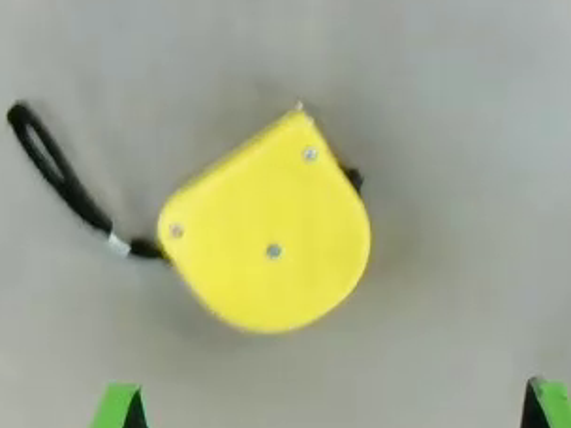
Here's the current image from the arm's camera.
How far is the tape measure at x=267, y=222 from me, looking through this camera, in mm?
Roughly 200 millimetres
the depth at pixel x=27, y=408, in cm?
Roughly 24.2 centimetres
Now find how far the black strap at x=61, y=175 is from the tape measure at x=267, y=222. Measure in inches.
Roughly 2.8 inches
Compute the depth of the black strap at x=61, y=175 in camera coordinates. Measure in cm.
Roughly 21.3 centimetres
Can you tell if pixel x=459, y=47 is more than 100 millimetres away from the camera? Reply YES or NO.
YES
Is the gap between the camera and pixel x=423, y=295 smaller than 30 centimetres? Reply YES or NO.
YES
